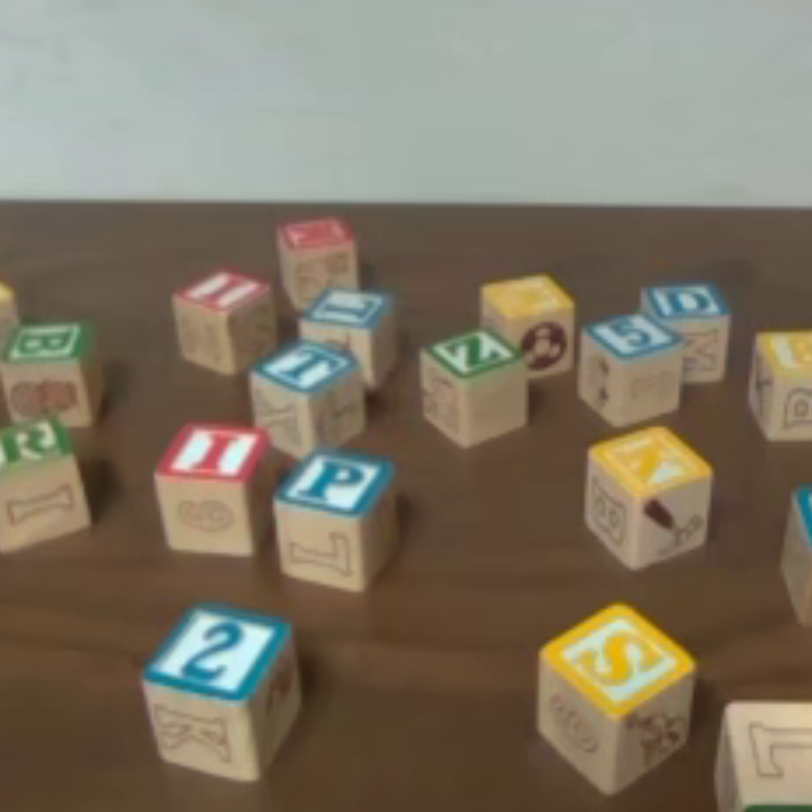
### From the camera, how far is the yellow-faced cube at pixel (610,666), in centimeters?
The camera is 28.2 cm from the yellow-faced cube at pixel (610,666).

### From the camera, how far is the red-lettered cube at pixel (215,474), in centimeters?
The camera is 35.2 cm from the red-lettered cube at pixel (215,474).

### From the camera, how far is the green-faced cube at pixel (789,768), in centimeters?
The camera is 25.9 cm from the green-faced cube at pixel (789,768).

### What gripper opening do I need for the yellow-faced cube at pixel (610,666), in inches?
Probably around 1.6 in.

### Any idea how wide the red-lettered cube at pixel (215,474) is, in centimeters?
Just about 3.4 cm.

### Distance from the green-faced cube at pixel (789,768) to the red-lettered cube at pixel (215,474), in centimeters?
19.1 cm

